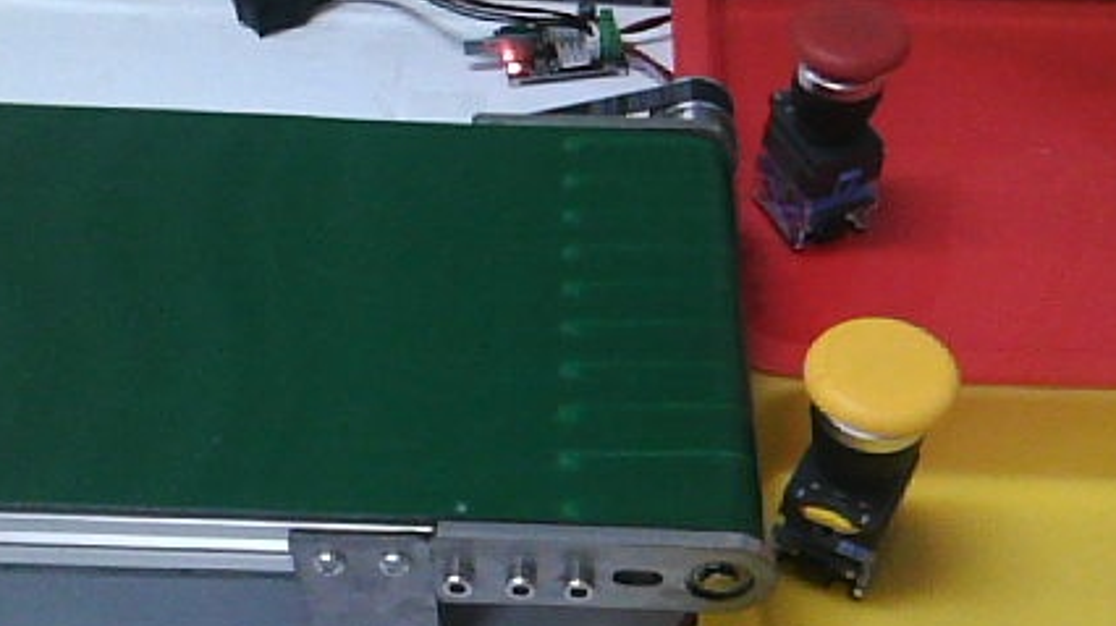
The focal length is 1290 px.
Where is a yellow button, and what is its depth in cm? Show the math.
Pixel: (881, 378)
Edges: (805, 378), (957, 378)
Apparent span = 957 − 805 = 152 px
Physical span ≈ 3.7 cm
Depth = focal length × physical span ÷ apparent span = 1290 × 3.7 ÷ 152 = 31.4 cm
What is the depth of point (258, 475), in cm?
30.6
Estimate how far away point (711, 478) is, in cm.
30.8
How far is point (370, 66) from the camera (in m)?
0.520
